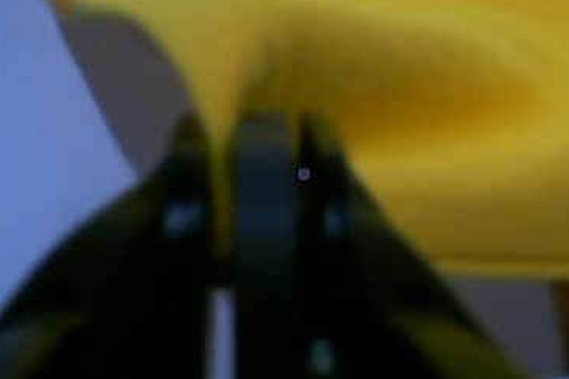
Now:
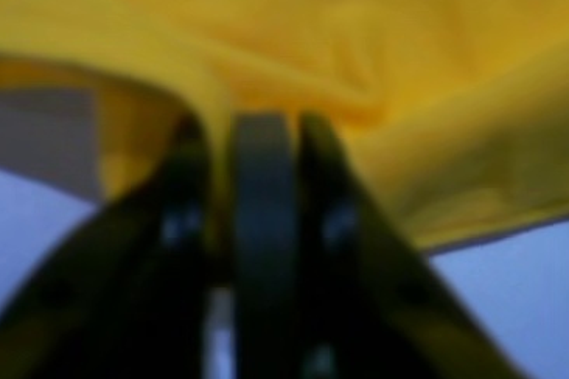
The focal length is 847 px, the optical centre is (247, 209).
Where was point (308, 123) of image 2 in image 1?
on the gripper
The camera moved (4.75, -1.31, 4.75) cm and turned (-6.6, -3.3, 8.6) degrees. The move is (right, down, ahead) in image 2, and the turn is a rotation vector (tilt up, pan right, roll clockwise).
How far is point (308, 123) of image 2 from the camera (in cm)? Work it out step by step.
In image 1: it moves with the camera, so can't triangulate
Estimated depth ≈ 11.8 cm
